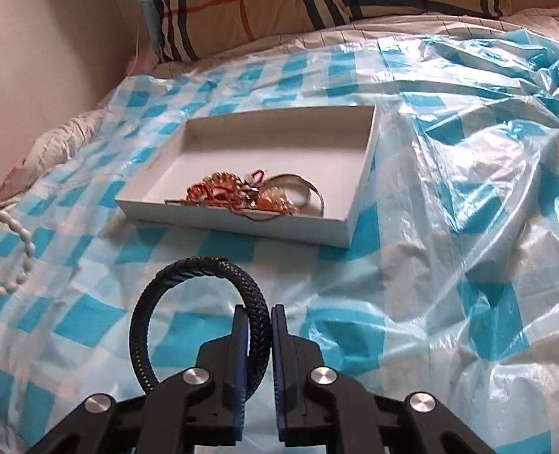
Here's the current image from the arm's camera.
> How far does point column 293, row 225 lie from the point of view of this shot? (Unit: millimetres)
266 millimetres or so.
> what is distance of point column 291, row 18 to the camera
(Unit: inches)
Somewhere near 31.8 inches.
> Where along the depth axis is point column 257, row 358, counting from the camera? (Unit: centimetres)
10.8 centimetres.
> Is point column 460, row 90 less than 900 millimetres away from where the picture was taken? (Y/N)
Y
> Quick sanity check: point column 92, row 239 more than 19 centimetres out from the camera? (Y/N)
Y
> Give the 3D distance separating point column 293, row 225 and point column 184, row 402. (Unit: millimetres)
Estimated: 208 millimetres.
